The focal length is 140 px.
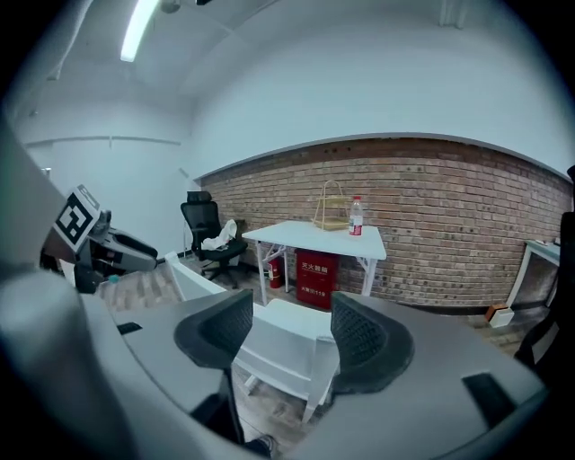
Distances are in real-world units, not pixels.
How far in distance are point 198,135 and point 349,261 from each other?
297.6cm

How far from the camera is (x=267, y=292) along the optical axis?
1.370 meters

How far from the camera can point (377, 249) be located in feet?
1.712

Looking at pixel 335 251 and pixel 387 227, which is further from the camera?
pixel 387 227

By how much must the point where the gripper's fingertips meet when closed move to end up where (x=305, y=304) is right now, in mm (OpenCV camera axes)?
(158, 672, 1072)

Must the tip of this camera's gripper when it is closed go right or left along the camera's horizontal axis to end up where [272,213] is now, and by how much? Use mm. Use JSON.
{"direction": "left", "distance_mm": 168}

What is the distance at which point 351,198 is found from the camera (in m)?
1.010

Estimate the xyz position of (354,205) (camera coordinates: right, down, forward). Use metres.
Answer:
(0.315, -0.106, 0.614)

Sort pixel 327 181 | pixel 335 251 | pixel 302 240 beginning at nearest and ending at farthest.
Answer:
1. pixel 335 251
2. pixel 302 240
3. pixel 327 181

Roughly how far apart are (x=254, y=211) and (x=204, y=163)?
1.261 m

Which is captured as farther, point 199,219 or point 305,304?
point 199,219

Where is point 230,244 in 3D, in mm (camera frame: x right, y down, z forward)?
(-712, 214, 1574)

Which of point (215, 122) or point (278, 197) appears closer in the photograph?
point (278, 197)

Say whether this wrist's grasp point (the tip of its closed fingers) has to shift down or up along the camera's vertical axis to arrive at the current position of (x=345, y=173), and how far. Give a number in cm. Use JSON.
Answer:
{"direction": "up", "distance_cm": 47.9}

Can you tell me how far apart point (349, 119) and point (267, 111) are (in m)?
0.816

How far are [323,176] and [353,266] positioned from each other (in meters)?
0.816

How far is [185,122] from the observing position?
1846 millimetres

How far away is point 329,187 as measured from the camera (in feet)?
3.573

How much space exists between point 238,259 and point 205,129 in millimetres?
2153

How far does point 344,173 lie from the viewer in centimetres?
100.3

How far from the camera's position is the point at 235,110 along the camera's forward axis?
1320 mm

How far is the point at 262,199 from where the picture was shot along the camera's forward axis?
4.885ft

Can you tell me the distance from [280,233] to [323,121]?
0.908m

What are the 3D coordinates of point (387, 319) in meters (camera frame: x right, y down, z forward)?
(0.048, 0.045, 0.050)

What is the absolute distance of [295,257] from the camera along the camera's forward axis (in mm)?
1392

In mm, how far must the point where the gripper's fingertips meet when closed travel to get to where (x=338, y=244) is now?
551

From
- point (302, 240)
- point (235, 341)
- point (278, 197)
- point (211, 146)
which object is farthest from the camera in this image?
point (211, 146)
